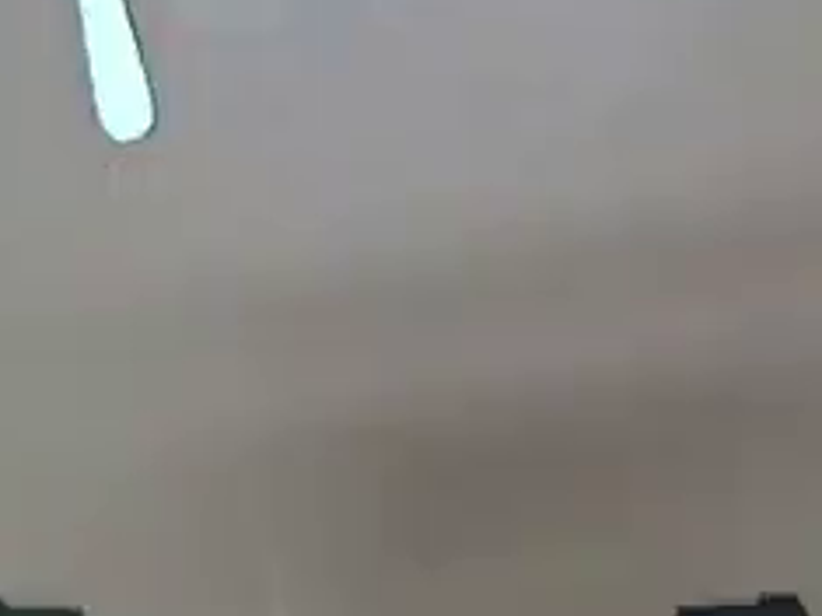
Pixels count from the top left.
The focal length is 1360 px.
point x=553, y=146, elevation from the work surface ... 0.0 cm
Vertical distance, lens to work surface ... 54.7 cm
